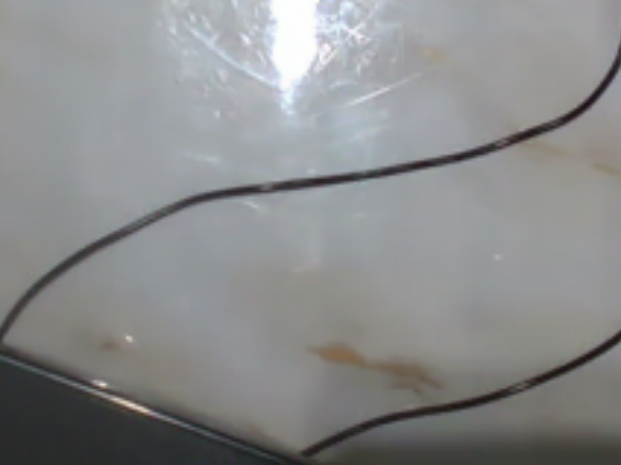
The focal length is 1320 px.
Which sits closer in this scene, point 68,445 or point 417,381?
point 68,445

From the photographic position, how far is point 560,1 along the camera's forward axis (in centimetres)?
42.6

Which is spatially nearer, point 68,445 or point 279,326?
point 68,445

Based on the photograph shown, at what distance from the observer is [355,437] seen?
1.418 ft

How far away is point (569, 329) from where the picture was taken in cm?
43.0

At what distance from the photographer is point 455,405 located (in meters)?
0.429

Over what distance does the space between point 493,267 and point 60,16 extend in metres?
0.163

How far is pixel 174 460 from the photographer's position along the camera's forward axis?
376mm

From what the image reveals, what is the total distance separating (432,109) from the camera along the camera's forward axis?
428 mm

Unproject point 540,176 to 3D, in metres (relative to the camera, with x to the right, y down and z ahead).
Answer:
(0.075, -0.018, 0.428)

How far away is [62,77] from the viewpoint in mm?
429

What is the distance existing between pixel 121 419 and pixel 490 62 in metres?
0.164

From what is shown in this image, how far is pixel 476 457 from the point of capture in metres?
0.432

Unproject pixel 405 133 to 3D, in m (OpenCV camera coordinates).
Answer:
(0.031, -0.032, 0.429)

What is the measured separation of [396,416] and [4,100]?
0.537 ft

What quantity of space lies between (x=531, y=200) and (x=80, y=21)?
15.7 centimetres

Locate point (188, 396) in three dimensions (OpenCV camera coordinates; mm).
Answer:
(-40, 53, 432)

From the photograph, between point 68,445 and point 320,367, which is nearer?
point 68,445

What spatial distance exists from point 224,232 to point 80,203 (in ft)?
0.156

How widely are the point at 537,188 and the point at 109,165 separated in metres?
0.139

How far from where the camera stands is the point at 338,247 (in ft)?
1.411
